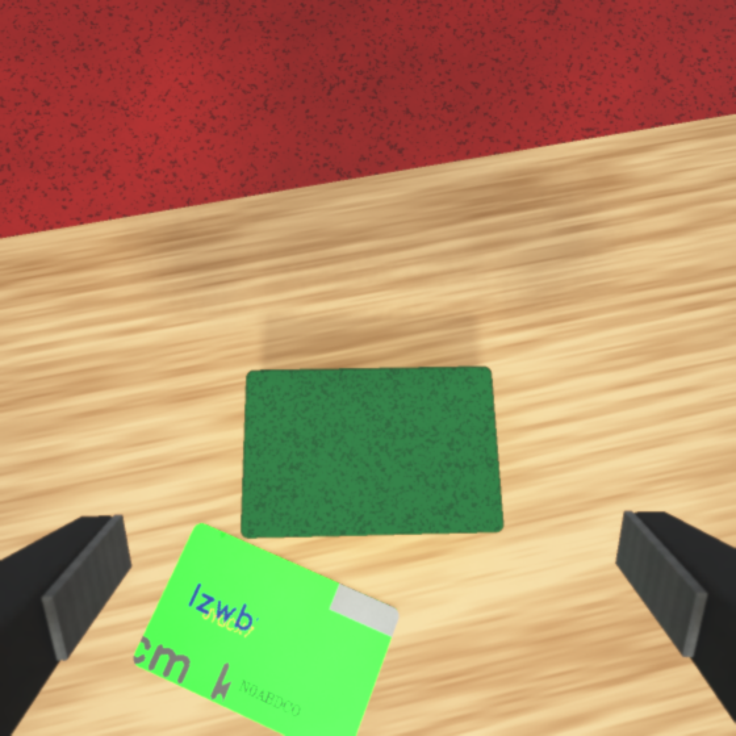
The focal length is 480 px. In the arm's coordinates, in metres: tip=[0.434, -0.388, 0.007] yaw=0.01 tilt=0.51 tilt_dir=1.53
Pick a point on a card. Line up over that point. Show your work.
Card: at (267, 638)
Going straight down, the gripper lands at: (368, 516)
Offset right in the image ~ -0.037 m
Offset up in the image ~ -0.046 m
Image right, in the arm's axes = (cos(yaw), sin(yaw)) = (cos(0.01), sin(0.01)) = (1.000, 0.010)
Image up, in the arm's axes = (-sin(yaw), cos(yaw)) = (-0.010, 1.000)
Move = offset right * image right + offset up * image up = -0.037 * (1.000, 0.010) + (-0.046) * (-0.010, 1.000) = (-0.037, -0.046) m
New position = tip + move = (0.434, -0.388) + (-0.037, -0.046) = (0.397, -0.434) m
Length of the move = sqrt((-0.037)**2 + (-0.046)**2) = 0.059 m
Lined up to begin with (within 0.02 m)? 0.059 >= 0.02, so no
